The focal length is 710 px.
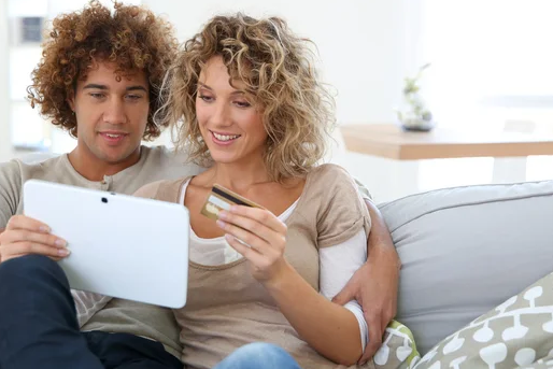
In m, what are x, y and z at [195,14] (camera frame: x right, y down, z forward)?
(-0.48, -1.01, 4.20)

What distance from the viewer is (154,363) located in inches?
52.7

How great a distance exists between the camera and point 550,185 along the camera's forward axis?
5.00ft

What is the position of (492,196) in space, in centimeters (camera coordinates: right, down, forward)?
(46, 3, 152)

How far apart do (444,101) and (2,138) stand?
2.91 meters

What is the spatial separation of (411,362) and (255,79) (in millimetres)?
620

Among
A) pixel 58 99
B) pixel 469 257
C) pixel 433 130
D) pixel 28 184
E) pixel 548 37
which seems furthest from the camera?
pixel 548 37

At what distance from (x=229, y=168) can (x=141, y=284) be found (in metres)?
0.38

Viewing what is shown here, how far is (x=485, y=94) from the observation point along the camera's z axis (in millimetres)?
4286

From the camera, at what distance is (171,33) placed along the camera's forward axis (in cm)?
182

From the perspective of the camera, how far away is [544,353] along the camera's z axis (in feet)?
4.02

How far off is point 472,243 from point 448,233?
6cm

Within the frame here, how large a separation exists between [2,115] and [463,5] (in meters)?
3.07

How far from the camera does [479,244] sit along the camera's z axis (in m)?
1.44

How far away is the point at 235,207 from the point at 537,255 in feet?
2.18

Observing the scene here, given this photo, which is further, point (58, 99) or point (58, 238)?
point (58, 99)

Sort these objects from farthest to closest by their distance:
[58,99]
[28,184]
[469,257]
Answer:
[58,99], [469,257], [28,184]

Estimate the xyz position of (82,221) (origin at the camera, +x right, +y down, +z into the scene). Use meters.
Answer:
(-0.31, 0.06, 1.14)

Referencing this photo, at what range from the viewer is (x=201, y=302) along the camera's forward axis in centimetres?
136

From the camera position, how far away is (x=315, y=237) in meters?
1.39

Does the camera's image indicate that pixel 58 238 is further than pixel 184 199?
No

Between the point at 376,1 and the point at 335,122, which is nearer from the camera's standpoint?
the point at 335,122

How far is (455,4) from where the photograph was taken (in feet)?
14.0
